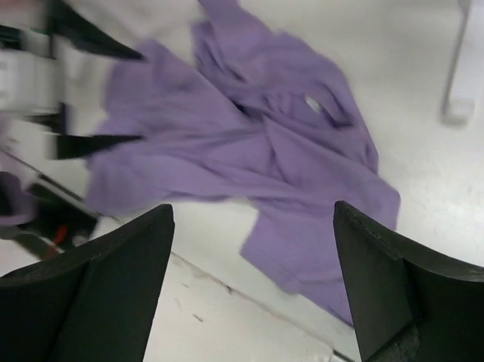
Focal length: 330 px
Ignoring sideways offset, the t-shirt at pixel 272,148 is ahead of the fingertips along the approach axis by 8.9 inches.
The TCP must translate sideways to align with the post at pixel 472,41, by 10.4 inches to the right.
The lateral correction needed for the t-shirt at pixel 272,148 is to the right.
